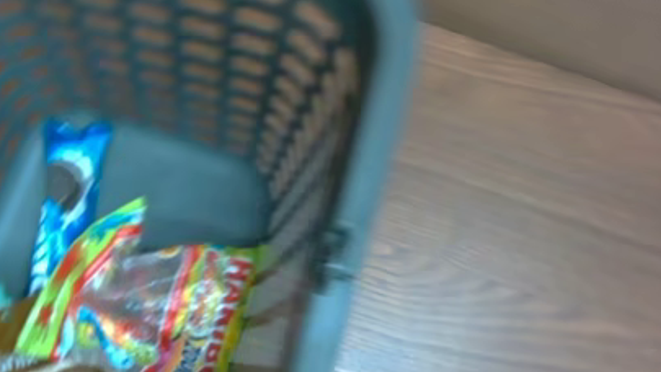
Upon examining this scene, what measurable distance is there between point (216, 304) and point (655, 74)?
51.2 cm

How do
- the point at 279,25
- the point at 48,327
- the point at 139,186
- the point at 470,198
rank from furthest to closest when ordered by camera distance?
the point at 470,198
the point at 139,186
the point at 48,327
the point at 279,25

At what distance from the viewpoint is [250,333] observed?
36.5 cm

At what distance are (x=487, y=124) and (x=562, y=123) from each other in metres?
0.083

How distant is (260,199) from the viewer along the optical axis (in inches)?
18.38

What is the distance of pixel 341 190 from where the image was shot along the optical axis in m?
0.224

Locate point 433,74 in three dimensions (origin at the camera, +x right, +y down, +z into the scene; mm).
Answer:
(105, -117, 590)

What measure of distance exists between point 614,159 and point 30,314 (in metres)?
0.574

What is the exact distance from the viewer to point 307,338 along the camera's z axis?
202 mm

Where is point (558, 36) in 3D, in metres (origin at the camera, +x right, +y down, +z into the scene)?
(0.233, -0.153, 0.597)

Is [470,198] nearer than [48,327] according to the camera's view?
No

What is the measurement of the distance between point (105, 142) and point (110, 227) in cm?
9.4

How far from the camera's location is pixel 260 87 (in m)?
0.374

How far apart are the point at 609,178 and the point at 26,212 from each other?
567 millimetres

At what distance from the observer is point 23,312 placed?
1.125 feet

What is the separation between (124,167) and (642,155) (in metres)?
0.527

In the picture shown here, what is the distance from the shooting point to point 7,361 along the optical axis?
1.095 feet

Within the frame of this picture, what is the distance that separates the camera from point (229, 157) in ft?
1.547

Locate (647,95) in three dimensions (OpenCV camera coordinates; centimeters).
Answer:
(33.8, -9.6, 63.0)

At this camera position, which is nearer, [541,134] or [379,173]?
[379,173]

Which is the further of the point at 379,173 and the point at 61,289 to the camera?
the point at 61,289

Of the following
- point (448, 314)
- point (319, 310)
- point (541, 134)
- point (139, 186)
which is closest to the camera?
point (319, 310)

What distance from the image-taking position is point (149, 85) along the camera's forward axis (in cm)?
40.8
